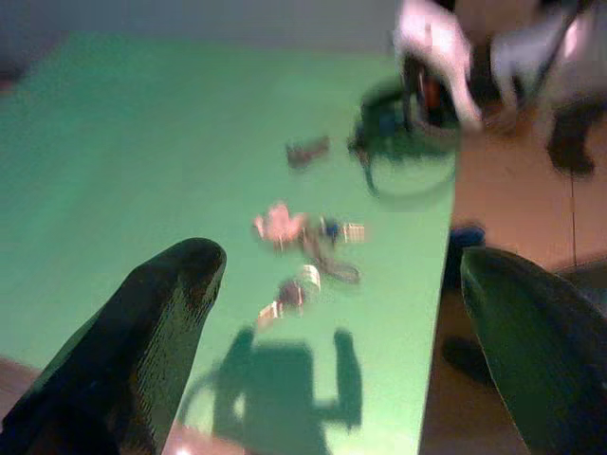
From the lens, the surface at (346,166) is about 37.8 cm away.
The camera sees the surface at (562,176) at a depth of 92.9 cm.
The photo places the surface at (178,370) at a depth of 7.9 cm.
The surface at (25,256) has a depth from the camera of 36.3 cm.
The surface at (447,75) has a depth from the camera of 28.3 cm.
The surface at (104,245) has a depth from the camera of 36.0 cm.
